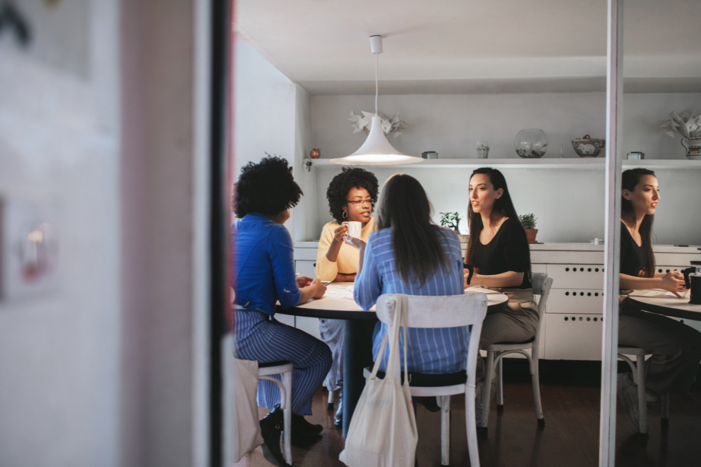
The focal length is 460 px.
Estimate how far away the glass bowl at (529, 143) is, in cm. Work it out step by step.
Edge pixels: (514, 143), (547, 143)
Real size ≈ 27.8 cm
Size in the image = 547 - 514 = 33 px
Distance from the camera = focal length * real size / size in the image = 460 * 27.8 / 33 = 387.5 cm
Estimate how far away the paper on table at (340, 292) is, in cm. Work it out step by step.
Edge pixels: (326, 290), (353, 292)
Real size ≈ 13.2 cm
Size in the image = sqrt((353 - 326)^2 + (292 - 290)^2) = 27 px
Distance from the camera = focal length * real size / size in the image = 460 * 13.2 / 27 = 224.9 cm
